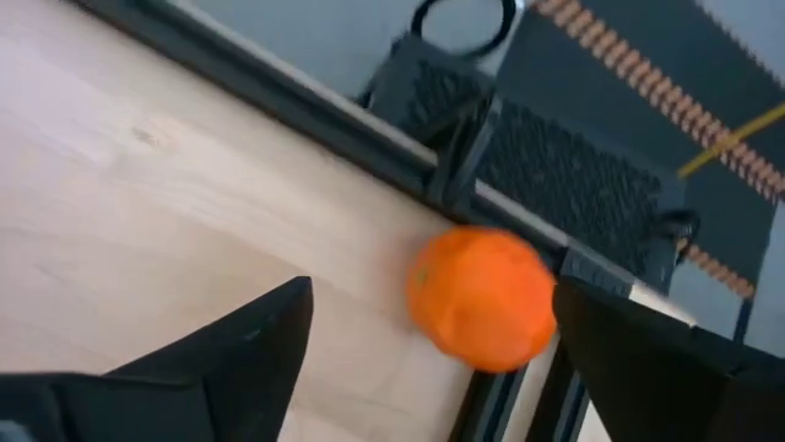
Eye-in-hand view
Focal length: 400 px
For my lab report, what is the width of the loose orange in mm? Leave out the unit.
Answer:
77
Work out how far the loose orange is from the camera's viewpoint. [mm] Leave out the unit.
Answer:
184
